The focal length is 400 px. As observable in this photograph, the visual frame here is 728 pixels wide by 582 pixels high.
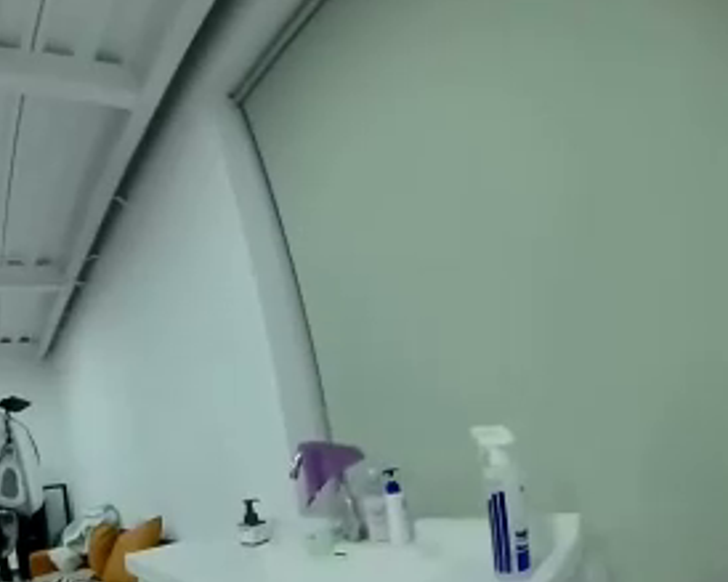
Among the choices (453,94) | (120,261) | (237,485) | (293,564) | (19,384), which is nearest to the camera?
(293,564)

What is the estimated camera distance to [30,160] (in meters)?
1.83

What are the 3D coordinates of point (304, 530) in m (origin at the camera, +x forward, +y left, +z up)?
(1.056, 0.125, -0.682)

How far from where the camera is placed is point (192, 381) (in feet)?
5.29

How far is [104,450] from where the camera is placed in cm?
241.8

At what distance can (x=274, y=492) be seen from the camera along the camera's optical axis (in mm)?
1212

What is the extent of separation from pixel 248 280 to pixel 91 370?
7.368 feet

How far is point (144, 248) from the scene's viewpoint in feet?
6.66

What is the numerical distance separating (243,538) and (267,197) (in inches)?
49.71

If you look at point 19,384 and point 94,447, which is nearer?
point 94,447

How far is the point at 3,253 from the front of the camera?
2338 mm

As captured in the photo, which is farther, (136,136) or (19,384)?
(19,384)

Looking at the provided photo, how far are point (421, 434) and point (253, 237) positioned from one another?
2.871 feet

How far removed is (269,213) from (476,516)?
4.064 feet

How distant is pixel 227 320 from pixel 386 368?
2.049ft

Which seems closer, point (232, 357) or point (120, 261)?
point (232, 357)

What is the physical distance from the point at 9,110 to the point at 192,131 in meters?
0.97

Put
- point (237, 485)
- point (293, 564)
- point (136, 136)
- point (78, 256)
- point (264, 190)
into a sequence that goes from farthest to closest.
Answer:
1. point (78, 256)
2. point (136, 136)
3. point (264, 190)
4. point (237, 485)
5. point (293, 564)

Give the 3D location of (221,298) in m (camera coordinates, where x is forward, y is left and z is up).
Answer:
(1.513, 0.527, -0.015)

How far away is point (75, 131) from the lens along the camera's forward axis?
186.4 cm

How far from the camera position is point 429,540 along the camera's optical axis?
2.753ft

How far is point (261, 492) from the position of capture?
4.102 ft

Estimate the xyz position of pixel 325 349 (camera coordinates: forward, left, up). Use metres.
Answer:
(1.407, 0.124, -0.194)
